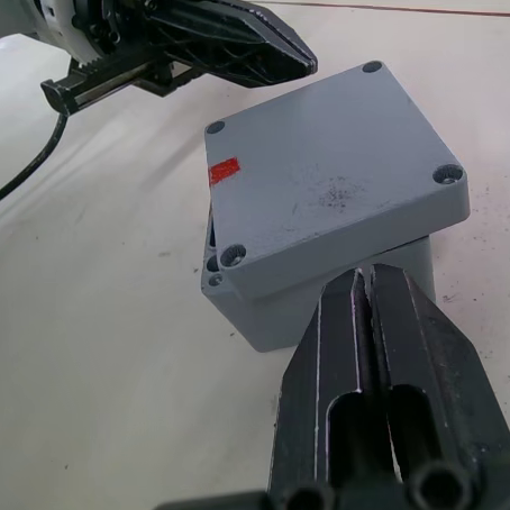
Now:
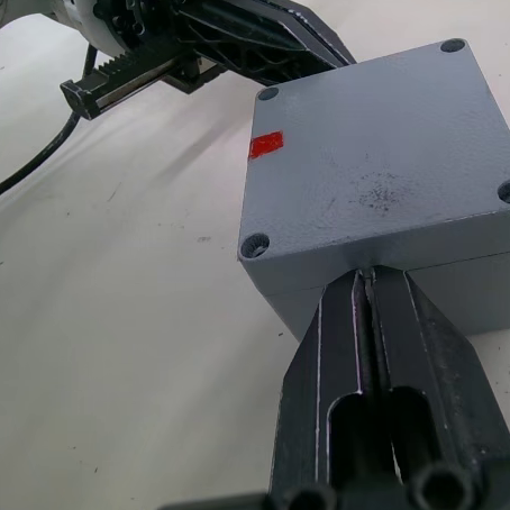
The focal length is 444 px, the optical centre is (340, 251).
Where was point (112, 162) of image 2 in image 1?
[91, 183]
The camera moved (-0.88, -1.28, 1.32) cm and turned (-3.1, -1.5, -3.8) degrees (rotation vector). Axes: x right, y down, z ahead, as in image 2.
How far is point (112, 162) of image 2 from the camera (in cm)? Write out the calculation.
Same point in image 1: (91, 183)
Lens distortion: small
Without the rotation = (91, 183) rotated by (3.1, 1.5, 3.8) degrees = (109, 143)
Shift in y = 143 − 162 = -19 px
Pixels from centre = 143 − 251 = -108 px
Depth = (focal length × move down − pixels from centre × move ahead) ÷ shift = (444 × (-1.28) − (-108) × 1.32) ÷ (-19) = (-568.32 − (-142.56)) ÷ (-19) = -425.76 ÷ (-19) = 22.4 cm
